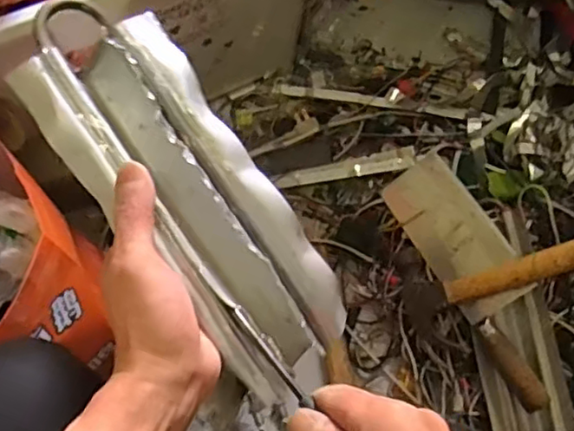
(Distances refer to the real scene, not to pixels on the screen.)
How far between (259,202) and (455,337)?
17.36 inches

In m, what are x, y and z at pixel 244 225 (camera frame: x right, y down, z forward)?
(-0.028, 0.006, 0.414)

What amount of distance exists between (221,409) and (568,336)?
0.423 meters

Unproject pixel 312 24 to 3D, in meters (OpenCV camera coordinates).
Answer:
(0.042, -0.316, 1.010)

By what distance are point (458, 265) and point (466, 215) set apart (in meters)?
0.070

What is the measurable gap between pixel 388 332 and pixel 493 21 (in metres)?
0.552

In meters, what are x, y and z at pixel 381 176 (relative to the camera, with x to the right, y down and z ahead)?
(0.128, -0.054, 0.844)

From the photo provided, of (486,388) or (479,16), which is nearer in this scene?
(486,388)

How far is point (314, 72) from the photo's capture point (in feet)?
3.121

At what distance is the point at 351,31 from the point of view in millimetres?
1013

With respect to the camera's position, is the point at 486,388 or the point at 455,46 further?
the point at 455,46

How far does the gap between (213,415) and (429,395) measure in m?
0.261

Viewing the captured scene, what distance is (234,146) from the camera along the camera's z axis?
0.420 meters

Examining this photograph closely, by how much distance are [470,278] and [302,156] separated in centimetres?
28.7

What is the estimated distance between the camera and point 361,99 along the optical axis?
0.919 m

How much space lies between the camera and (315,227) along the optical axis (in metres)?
0.863

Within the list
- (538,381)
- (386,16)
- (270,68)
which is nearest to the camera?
(538,381)

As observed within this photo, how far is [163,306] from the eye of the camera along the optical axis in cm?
35.1

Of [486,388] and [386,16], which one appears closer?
[486,388]

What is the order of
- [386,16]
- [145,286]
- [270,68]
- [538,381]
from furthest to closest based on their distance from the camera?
[386,16]
[270,68]
[538,381]
[145,286]

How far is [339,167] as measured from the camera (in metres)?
0.866

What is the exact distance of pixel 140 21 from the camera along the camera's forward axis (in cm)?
41.0

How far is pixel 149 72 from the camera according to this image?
391mm
